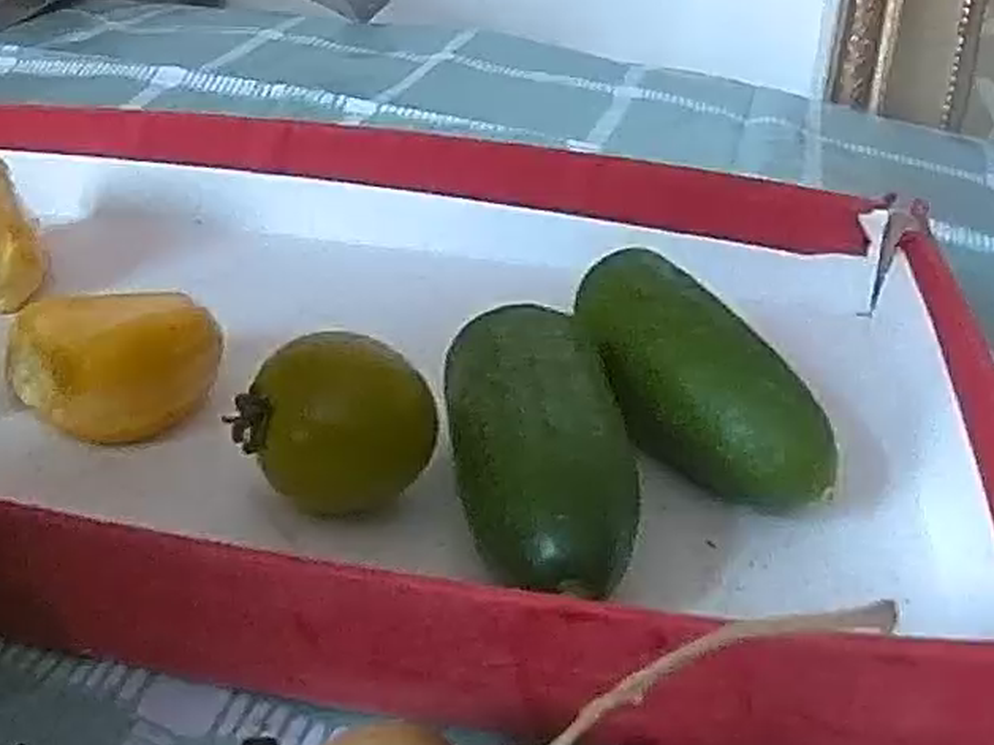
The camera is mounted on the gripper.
(1) hey, quick one: which side does the green round fruit near 341,419 need to scoot toward to be centred horizontally in the picture?
Solution: Right
(2) if the fingers only open to 20 millimeters, is the green round fruit near 341,419 too wide for them?
Solution: Yes
